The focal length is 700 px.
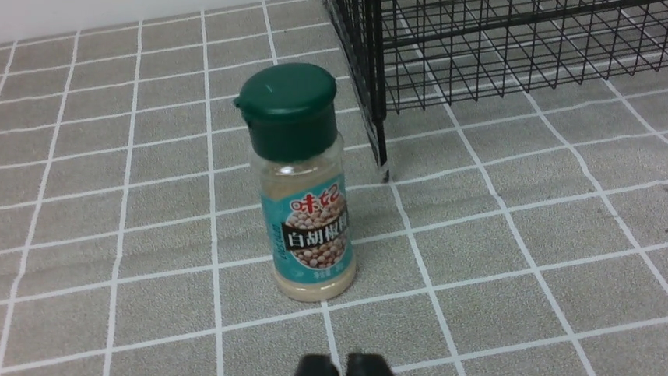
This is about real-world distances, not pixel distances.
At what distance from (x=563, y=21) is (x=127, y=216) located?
0.313 m

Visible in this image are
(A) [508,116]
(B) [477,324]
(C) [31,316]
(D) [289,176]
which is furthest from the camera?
(A) [508,116]

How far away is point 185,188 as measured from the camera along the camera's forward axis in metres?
0.387

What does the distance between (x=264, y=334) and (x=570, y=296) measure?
0.435 feet

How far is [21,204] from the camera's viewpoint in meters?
0.390

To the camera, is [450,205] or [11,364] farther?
[450,205]

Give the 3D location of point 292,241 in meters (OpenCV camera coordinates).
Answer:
(-0.017, 0.022, 0.290)

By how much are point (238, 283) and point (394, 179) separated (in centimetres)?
10.3

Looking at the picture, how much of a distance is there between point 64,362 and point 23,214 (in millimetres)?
116

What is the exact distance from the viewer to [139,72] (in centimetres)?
49.3

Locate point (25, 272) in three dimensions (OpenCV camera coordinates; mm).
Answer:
(-153, 42, 347)

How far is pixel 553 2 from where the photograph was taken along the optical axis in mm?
512

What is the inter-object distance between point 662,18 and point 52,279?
0.414 metres

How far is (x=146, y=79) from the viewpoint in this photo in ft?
1.590

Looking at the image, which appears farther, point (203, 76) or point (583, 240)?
point (203, 76)

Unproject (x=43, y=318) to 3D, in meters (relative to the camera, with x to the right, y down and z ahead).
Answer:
(-0.134, 0.060, 0.322)

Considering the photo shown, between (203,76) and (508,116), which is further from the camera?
(203,76)

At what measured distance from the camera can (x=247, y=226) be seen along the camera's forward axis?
0.358 meters

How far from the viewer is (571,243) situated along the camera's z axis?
0.326 metres

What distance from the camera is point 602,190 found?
353 mm

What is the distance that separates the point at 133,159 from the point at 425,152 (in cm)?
17.0

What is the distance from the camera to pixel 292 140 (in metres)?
0.259

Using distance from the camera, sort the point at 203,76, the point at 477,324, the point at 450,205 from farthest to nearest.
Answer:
the point at 203,76 → the point at 450,205 → the point at 477,324
